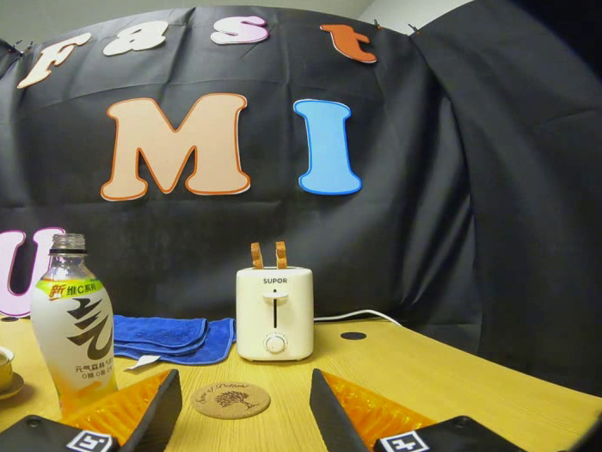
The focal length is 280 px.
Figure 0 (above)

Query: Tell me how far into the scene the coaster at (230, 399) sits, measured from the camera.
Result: About 24.7 centimetres.
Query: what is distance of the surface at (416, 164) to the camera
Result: About 69.4 centimetres.
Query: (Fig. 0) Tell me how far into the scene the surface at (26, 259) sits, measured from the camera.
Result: About 47.5 centimetres.
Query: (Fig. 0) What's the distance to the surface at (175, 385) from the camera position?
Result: About 11.4 centimetres.
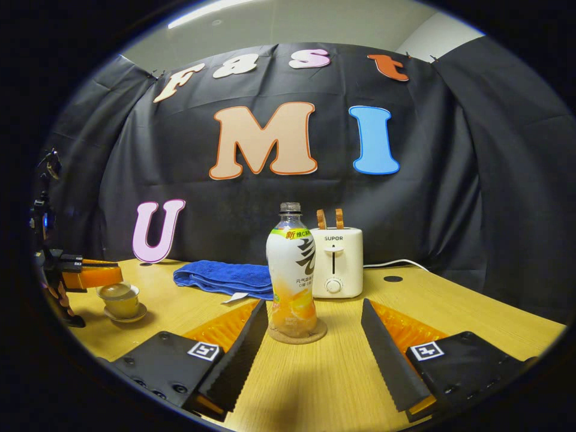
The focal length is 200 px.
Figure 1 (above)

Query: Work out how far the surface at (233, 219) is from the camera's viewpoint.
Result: About 64.4 centimetres.
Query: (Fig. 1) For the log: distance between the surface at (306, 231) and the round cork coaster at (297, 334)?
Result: About 15.9 centimetres.
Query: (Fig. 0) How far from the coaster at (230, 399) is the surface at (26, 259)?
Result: About 73.4 centimetres.
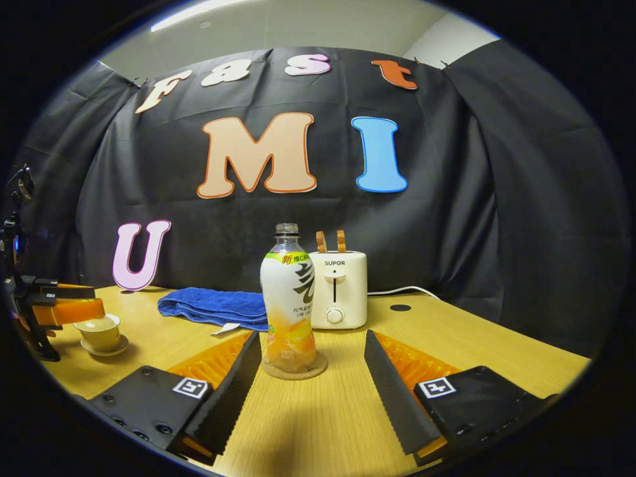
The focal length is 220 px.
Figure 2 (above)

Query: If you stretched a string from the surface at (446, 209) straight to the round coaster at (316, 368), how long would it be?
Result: About 59.0 centimetres.
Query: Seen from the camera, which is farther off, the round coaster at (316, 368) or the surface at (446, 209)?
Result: The surface at (446, 209).
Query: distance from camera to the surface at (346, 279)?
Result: About 37.2 centimetres.
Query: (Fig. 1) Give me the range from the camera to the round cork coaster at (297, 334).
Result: About 21.2 centimetres.
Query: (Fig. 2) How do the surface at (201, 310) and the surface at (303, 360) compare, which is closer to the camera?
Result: The surface at (303, 360).
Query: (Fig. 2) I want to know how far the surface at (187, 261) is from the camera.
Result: About 60.6 centimetres.
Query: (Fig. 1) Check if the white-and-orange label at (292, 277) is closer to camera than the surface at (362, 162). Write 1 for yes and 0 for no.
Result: 1
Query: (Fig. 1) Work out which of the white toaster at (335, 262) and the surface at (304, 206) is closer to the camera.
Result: The white toaster at (335, 262).
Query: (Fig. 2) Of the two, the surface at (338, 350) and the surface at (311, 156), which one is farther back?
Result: The surface at (311, 156).
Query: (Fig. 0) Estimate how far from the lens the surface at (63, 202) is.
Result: About 53.1 centimetres.
